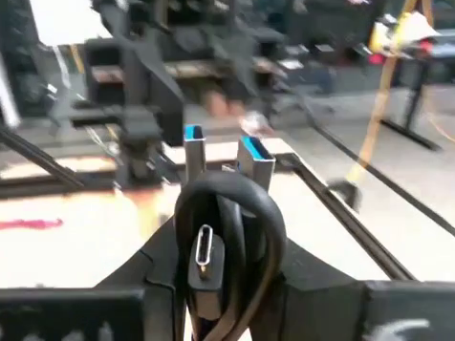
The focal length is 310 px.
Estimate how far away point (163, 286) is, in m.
0.058
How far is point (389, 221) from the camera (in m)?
1.791
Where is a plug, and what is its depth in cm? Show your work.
Location: (206, 264)
Endpoints: (204, 318), (208, 225)
Apparent span = √((208 - 204)² + (318 - 225)²) = 93 px
True span ≈ 2.3 cm
Distance = focal length · true span / apparent span = 310 · 2.3 / 93 = 7.7 cm
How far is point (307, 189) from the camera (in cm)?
66.1
